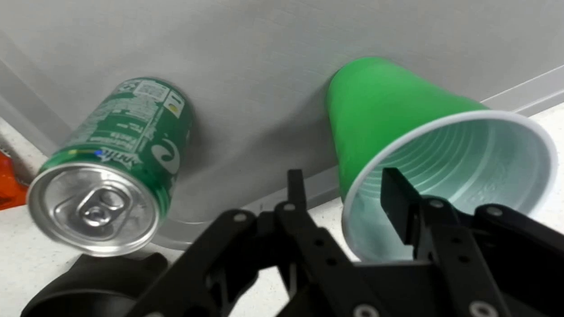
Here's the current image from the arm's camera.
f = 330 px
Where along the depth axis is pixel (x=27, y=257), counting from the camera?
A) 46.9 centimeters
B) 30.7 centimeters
B) 30.7 centimeters
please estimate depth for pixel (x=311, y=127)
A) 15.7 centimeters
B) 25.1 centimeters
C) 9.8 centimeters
B) 25.1 centimeters
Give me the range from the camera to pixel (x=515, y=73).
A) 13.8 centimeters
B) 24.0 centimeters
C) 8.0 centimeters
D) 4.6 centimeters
B) 24.0 centimeters
